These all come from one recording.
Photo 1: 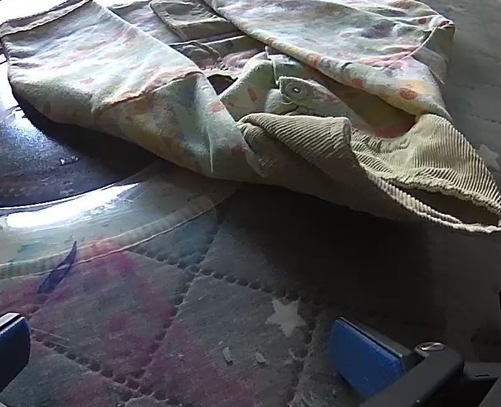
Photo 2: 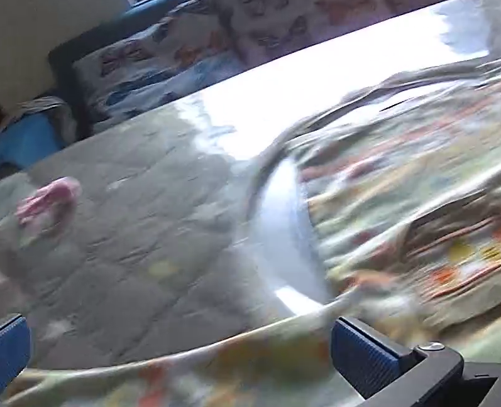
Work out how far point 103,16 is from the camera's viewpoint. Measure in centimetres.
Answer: 177.8 cm
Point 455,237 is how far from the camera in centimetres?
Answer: 21.7 cm
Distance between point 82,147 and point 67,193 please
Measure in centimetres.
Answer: 15.5 cm
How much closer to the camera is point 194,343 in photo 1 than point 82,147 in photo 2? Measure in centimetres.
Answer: 40.3 cm
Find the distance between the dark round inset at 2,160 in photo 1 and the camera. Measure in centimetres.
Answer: 24.5 cm
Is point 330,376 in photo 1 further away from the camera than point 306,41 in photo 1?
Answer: no
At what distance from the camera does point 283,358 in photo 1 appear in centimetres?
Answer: 15.3 cm
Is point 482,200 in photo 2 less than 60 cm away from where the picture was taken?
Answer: yes
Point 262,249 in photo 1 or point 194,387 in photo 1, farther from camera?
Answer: point 262,249 in photo 1
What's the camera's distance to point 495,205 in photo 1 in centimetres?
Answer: 14.7 cm
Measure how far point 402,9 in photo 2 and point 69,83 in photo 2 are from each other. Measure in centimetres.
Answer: 132.7 cm
